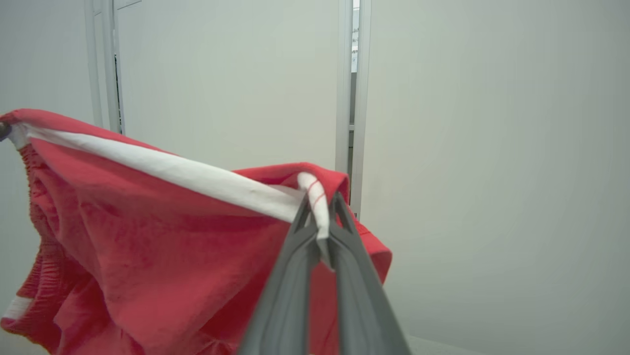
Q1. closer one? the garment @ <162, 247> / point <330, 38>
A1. The garment @ <162, 247>, by the look of it.

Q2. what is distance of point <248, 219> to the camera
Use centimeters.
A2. It's roughly 13.1 cm from the lens.

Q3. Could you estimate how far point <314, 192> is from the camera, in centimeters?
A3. The depth is 9.5 cm.

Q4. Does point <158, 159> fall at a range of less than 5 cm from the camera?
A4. no

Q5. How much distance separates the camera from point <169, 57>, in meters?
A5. I'd say 0.869 m.

